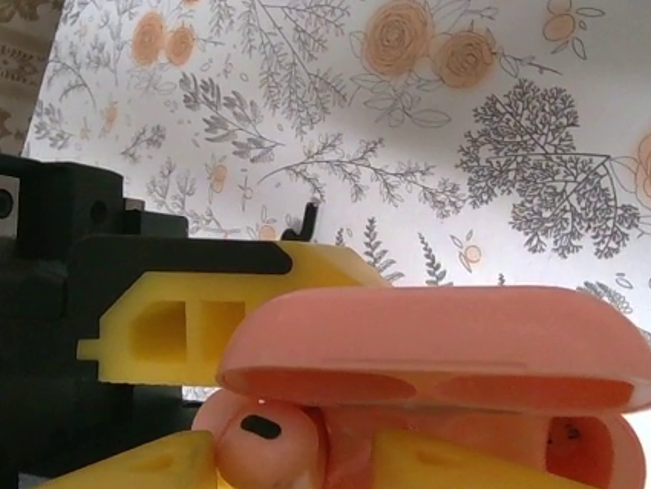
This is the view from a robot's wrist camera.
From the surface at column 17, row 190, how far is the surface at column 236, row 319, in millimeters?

Roughly 58 mm

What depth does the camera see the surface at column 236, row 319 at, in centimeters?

Roughly 10.4 cm

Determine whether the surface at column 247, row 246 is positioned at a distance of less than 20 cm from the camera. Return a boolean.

True

